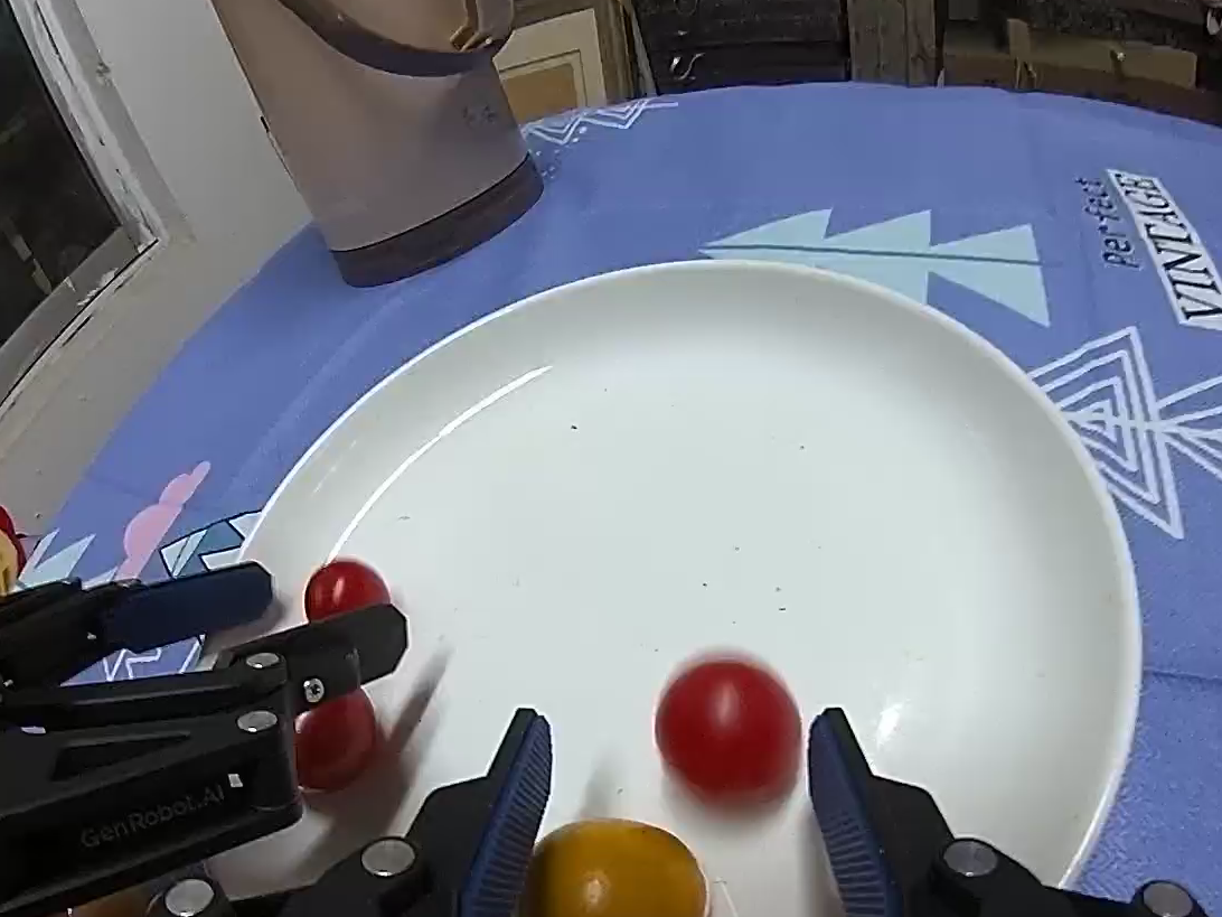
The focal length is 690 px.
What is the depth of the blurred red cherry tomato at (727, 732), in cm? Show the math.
True size ~ 3.0 cm
Opposite edges: (723, 804), (733, 656)
Size in the image = sqrt((733 - 723)**2 + (804 - 656)**2) = 148 px
Depth = focal length * true size / size in the image = 690 * 3.0 / 148 = 14.0 cm
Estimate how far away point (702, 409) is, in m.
0.23
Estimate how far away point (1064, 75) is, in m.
0.81
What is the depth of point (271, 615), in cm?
19.9
